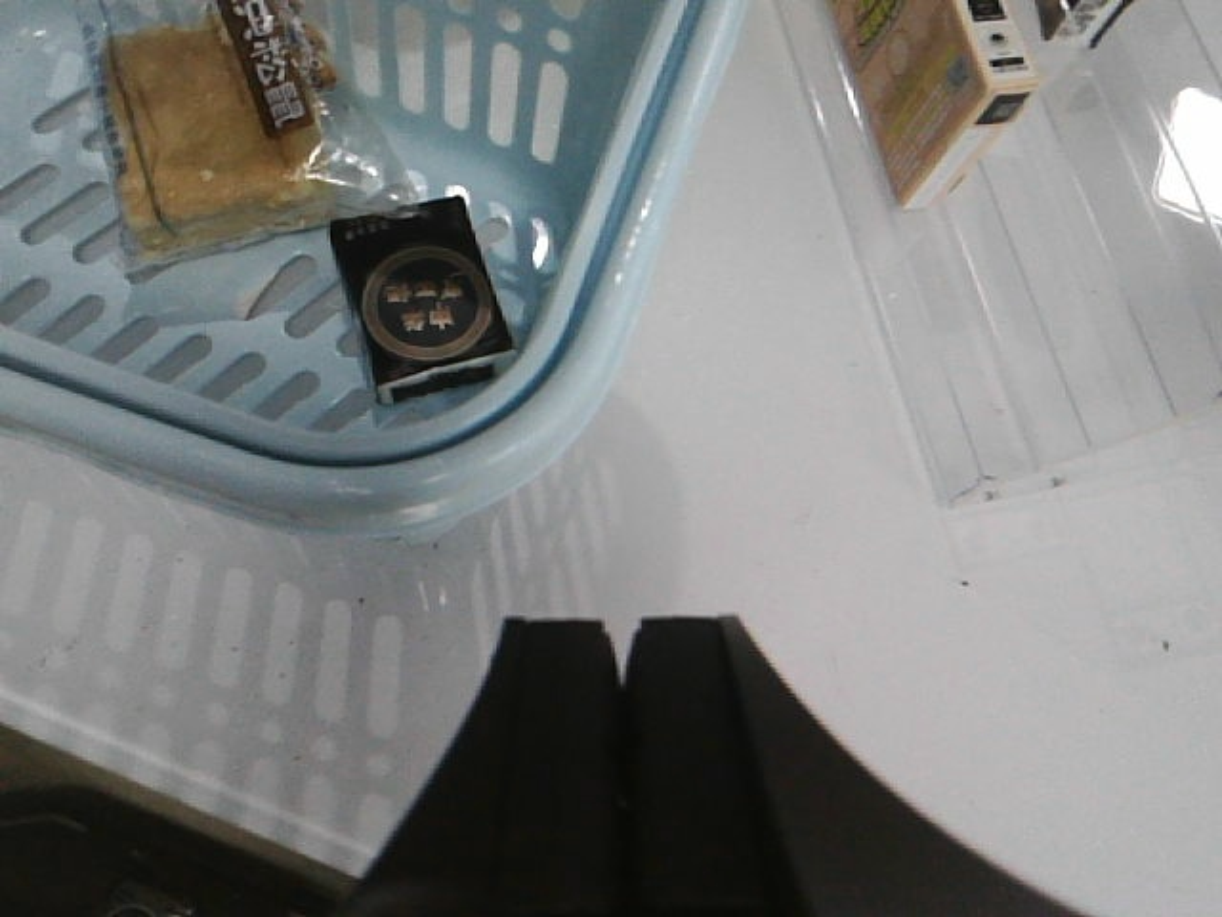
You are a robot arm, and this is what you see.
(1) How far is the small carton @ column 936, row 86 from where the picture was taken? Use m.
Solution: 0.402 m
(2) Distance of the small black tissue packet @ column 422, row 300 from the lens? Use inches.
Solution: 14.4 in
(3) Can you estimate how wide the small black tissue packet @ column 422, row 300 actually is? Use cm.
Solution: 5.4 cm
